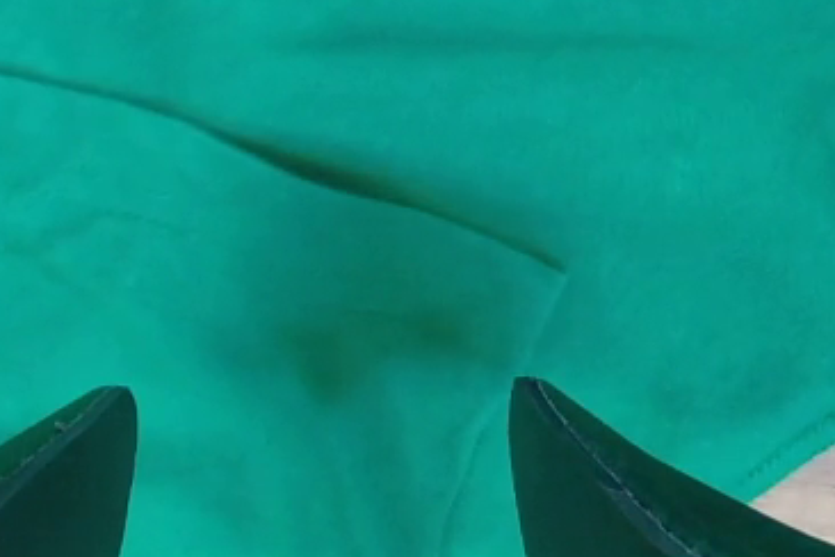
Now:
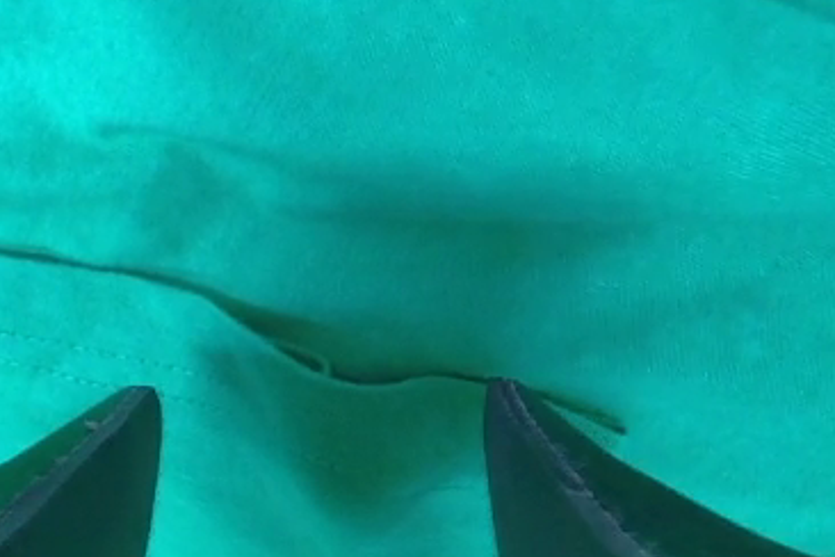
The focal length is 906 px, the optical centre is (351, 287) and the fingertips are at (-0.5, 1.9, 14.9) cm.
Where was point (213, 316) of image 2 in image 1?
[197, 142]
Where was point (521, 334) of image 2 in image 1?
[480, 163]
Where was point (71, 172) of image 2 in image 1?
out of view
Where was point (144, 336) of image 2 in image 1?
[128, 160]
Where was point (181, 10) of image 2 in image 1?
out of view
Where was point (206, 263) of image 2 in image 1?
[196, 85]
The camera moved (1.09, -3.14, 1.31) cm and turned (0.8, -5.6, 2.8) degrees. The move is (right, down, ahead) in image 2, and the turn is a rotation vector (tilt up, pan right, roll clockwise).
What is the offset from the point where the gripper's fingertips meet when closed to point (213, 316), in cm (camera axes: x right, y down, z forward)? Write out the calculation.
Match in image 1: (197, 142)
Lens distortion: small
With the camera's turn undone = (197, 142) rotated by (-0.8, 5.6, -2.8) degrees = (281, 162)
Parallax in y = 162 - 316 = -154 px
Pixels from centre = 162 - 287 = -125 px
Depth = (focal length * move down - pixels from centre * move ahead) / parallax = (906 * (-3.14) - (-125) * 1.31) / (-154) = (-2844.84 - (-163.75)) / (-154) = -2681.09 / (-154) = 17.4 cm
Right of the camera = (x - centre x) * depth / focal length = (213 - 351) * 17.4 / 906 = -2.7 cm
Down from the camera = (y - centre y) * depth / focal length = (316 - 287) * 17.4 / 906 = 0.6 cm
From the fingertips = (right, down, depth) - fingertips = (-2.7, 0.6, 17.4) - (-0.5, 1.9, 14.9) = (-2.2, -1.3, 2.5) cm
Between the fingers? no
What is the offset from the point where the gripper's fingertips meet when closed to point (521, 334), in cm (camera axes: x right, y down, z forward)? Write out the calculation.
Match in image 1: (480, 163)
Lens distortion: small
With the camera's turn undone = (480, 163) rotated by (-0.8, 5.6, -2.8) degrees = (565, 165)
Parallax in y = 165 - 334 = -169 px
Pixels from centre = 165 - 287 = -122 px
Depth = (focal length * move down - pixels from centre * move ahead) / parallax = (906 * (-3.14) - (-122) * 1.31) / (-169) = (-2844.84 - (-159.82)) / (-169) = -2685.02 / (-169) = 15.9 cm
Right of the camera = (x - centre x) * depth / focal length = (521 - 351) * 15.9 / 906 = 3.0 cm
Down from the camera = (y - centre y) * depth / focal length = (334 - 287) * 15.9 / 906 = 0.8 cm
From the fingertips = (right, down, depth) - fingertips = (3.0, 0.8, 15.9) - (-0.5, 1.9, 14.9) = (3.5, -1.1, 1.0) cm
Between the fingers? maybe
